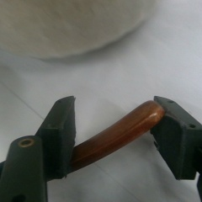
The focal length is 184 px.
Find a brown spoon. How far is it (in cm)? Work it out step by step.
Location: (117, 134)
Endpoints: (71, 165), (161, 107)
Span in the image = sqrt((161 - 71)^2 + (165 - 107)^2) = 107 px
Actual span: about 4.9 cm
Depth = focal length * actual span / span in the image = 184 * 4.9 / 107 = 8.4 cm
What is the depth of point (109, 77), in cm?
13.0
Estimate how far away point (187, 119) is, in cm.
7.3
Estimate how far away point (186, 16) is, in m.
0.138
